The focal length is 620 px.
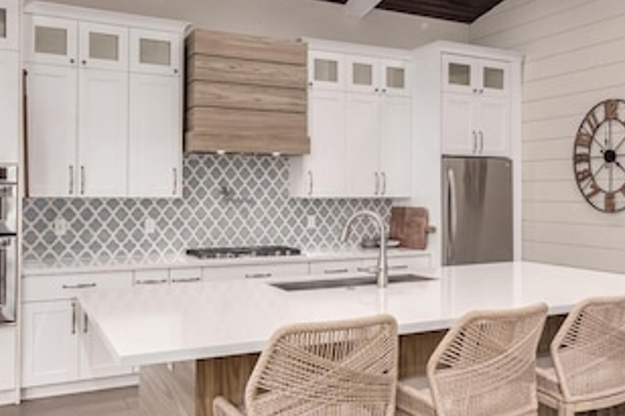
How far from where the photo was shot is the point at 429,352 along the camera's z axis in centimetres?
279

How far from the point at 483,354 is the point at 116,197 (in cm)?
335

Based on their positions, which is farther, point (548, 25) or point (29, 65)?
point (548, 25)

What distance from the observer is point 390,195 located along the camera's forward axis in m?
5.69

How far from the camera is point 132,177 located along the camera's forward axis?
465 cm

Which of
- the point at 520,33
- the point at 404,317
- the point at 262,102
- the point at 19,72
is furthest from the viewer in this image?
the point at 520,33

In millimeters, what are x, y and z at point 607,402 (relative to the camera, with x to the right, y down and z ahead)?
(1218, 801, 2560)

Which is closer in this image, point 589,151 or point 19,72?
point 19,72

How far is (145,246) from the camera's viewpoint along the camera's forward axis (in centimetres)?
500

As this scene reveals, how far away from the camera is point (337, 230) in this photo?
5862 mm

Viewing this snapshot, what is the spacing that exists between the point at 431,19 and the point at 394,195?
199 cm

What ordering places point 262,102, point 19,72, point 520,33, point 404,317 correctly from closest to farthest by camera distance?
point 404,317 < point 19,72 < point 262,102 < point 520,33

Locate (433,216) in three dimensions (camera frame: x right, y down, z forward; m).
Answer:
(1.07, 0.07, 5.46)

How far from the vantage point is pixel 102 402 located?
4.16 m

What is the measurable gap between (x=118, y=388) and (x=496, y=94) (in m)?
4.05

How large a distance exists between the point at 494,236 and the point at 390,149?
4.06ft

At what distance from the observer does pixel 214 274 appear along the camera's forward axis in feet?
15.6

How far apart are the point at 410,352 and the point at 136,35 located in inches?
126

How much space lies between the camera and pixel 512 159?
230 inches

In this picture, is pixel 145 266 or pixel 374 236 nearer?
pixel 145 266

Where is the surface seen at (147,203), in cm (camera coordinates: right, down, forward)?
(-131, -4, 499)

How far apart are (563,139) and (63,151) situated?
4078 millimetres

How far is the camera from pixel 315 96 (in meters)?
5.28
